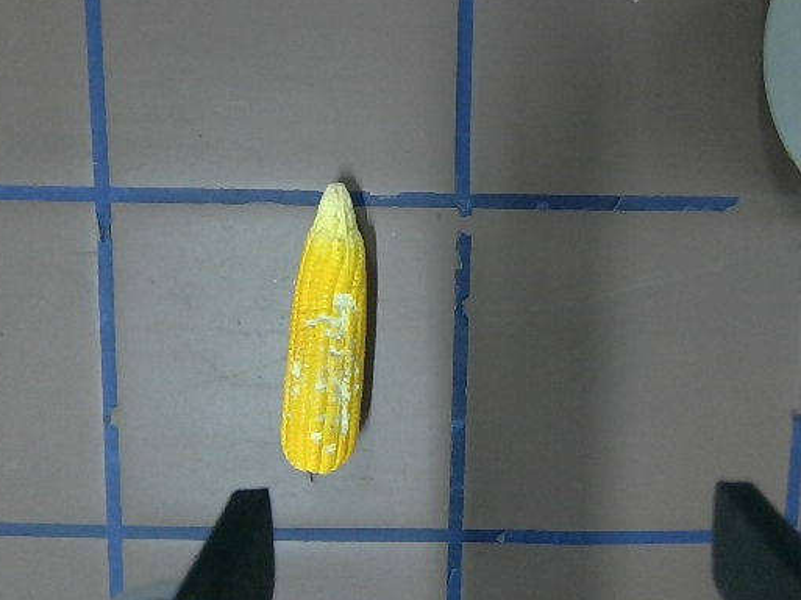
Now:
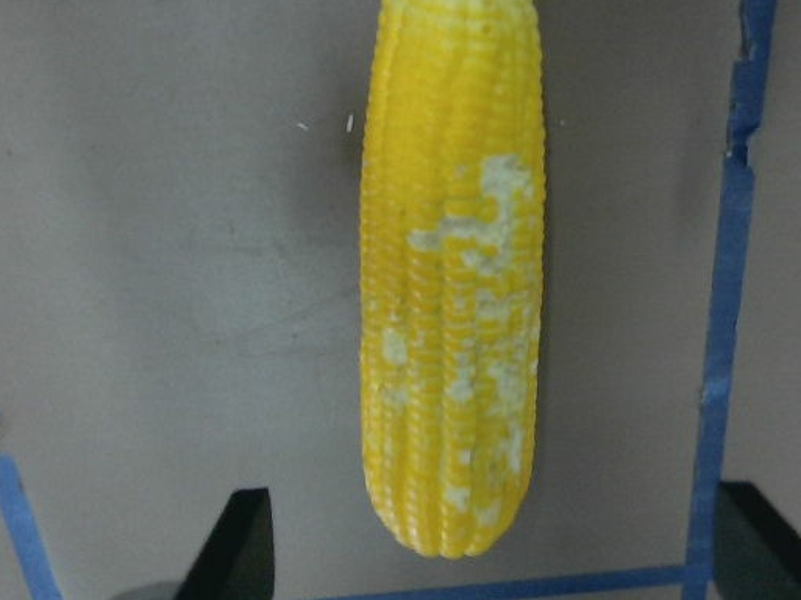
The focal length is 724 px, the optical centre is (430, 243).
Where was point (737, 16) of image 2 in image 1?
[454, 251]
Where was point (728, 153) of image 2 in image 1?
[455, 308]
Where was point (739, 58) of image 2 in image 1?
[457, 267]
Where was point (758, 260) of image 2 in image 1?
[473, 358]
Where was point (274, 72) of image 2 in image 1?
[265, 258]
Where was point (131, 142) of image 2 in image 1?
[203, 282]
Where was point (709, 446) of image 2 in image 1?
[458, 456]
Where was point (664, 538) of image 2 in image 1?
[438, 512]
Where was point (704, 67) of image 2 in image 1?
[442, 270]
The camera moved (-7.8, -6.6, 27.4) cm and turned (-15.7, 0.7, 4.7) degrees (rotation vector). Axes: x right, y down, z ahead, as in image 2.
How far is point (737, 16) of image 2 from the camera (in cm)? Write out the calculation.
In image 1: (454, 251)
Lens distortion: small
Corrected for the turn = (454, 251) rotated by (15.7, -0.7, -4.7) degrees = (438, 47)
Disparity in x = 438 - 737 = -299 px
Pixels from centre = 438 - 430 = 8 px
Depth = (focal length * move right - pixels from centre * move ahead) / disparity = (724 * (-7.8) - 8 * 27.4) / (-299) = (-5647.2 - 219.2) / (-299) = -5866.4 / (-299) = 19.6 cm
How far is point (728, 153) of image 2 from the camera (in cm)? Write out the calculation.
In image 1: (455, 308)
Lens distortion: small
Corrected for the turn = (455, 308) rotated by (15.7, -0.7, -4.7) degrees = (443, 106)
Disparity in x = 443 - 728 = -285 px
Pixels from centre = 443 - 430 = 13 px
Depth = (focal length * move right - pixels from centre * move ahead) / disparity = (724 * (-7.8) - 13 * 27.4) / (-285) = (-5647.2 - 356.2) / (-285) = -6003.4 / (-285) = 21.1 cm
